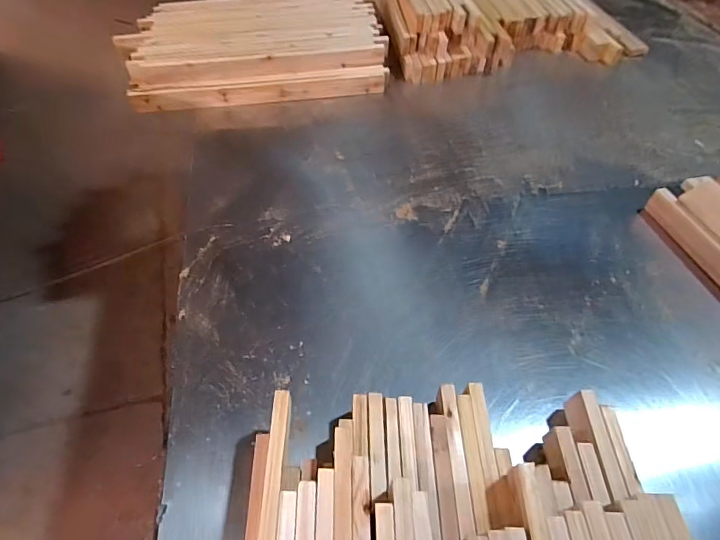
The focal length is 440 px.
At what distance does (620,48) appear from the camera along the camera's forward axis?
926 mm

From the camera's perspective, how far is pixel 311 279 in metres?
0.612

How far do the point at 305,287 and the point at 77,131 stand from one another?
64.46 inches

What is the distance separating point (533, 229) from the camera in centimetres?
68.9

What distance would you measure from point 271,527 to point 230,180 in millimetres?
527

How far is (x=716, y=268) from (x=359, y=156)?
530 mm

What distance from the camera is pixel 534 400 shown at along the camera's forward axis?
0.523 metres

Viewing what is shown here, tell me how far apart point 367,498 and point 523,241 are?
0.442 metres

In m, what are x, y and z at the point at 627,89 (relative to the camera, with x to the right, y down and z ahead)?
(0.544, -0.372, 0.934)

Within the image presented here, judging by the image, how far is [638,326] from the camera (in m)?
0.589

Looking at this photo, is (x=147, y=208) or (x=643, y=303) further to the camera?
(x=147, y=208)

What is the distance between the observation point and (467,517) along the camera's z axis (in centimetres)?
40.9

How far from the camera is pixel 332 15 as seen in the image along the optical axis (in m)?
0.919

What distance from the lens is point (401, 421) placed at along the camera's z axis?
460 mm

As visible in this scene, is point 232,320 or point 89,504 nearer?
point 232,320

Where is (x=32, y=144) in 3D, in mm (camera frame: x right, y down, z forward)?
(-1316, -503, 1641)

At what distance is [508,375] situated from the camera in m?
0.541

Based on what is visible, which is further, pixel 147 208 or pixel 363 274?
pixel 147 208

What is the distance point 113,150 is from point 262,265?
1.467 m

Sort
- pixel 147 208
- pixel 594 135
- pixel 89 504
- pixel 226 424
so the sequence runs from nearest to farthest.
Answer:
pixel 226 424
pixel 594 135
pixel 89 504
pixel 147 208

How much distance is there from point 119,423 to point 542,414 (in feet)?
3.430

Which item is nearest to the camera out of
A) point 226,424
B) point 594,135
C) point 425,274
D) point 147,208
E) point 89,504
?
point 226,424

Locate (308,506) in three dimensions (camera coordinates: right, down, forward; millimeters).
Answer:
(-45, 195, 375)
